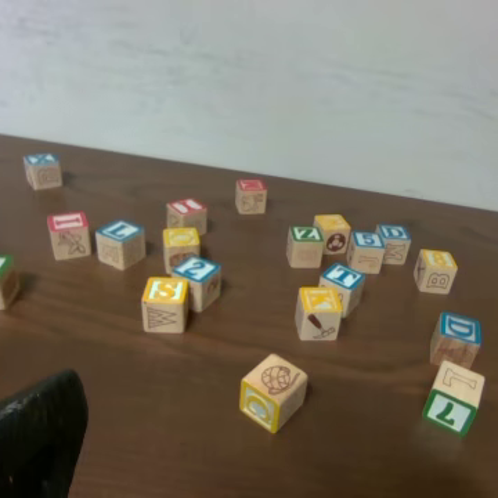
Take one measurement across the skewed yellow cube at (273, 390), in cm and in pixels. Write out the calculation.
Real size ≈ 4.0 cm
Edges: (253, 418), (292, 364)
Apparent size = √((292 − 253)² + (418 − 364)²) = 67 px
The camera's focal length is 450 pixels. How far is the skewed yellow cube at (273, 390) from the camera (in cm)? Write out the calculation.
Distance from the camera = focal length × real size / apparent size = 450 × 4.0 / 67 = 26.9 cm
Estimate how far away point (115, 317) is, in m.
0.344
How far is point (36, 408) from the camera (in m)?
0.077
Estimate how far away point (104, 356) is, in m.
0.310
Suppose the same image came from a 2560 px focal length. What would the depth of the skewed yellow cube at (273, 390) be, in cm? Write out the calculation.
Distance from the camera = focal length × real size / apparent size = 2560 × 4.0 / 67 = 152.8 cm
